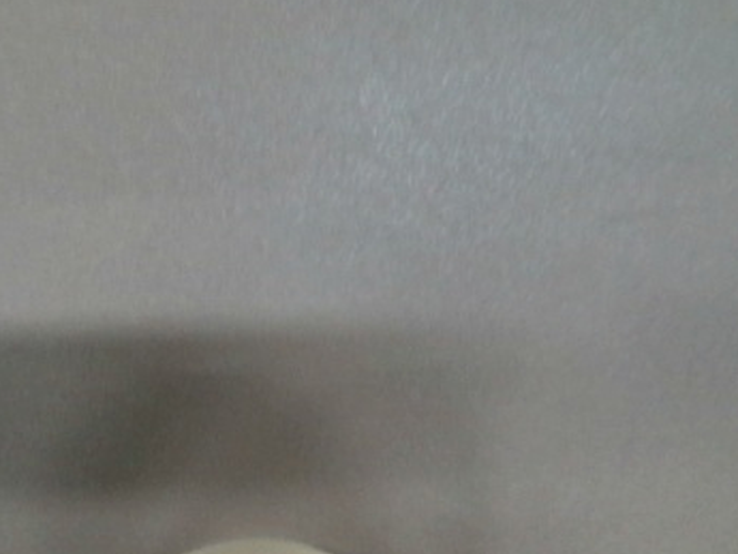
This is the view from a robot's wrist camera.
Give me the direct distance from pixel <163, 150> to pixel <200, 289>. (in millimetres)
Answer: About 27 mm apart.
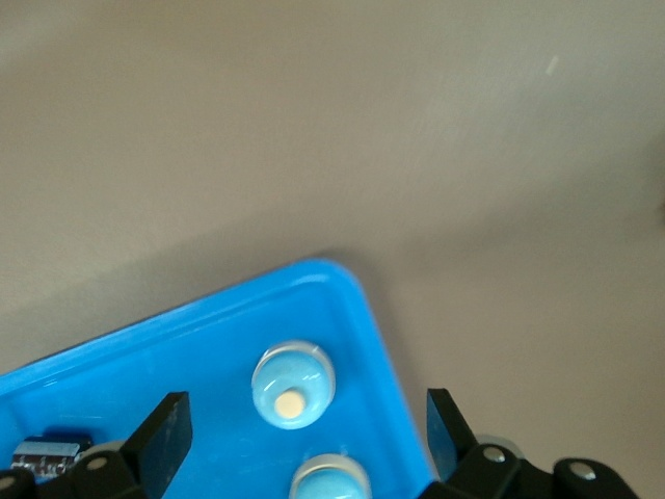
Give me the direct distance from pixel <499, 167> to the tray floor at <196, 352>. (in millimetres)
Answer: About 274 mm apart.
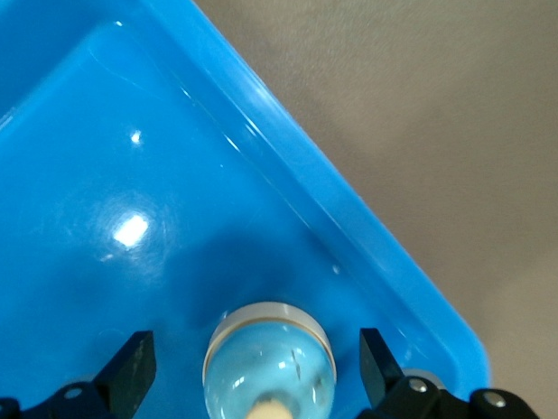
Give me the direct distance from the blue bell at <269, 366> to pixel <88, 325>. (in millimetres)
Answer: About 96 mm apart.
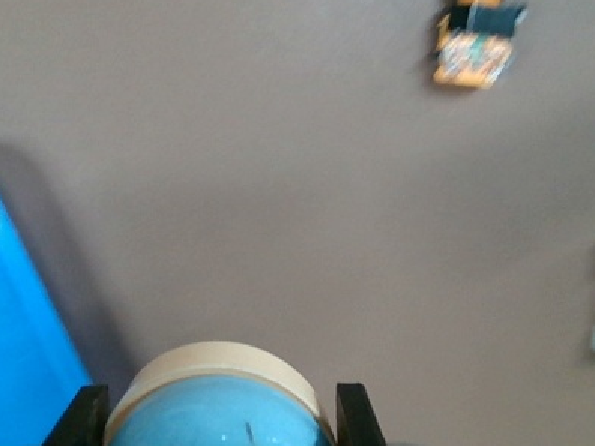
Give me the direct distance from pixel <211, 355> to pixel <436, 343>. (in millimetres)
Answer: About 236 mm apart.
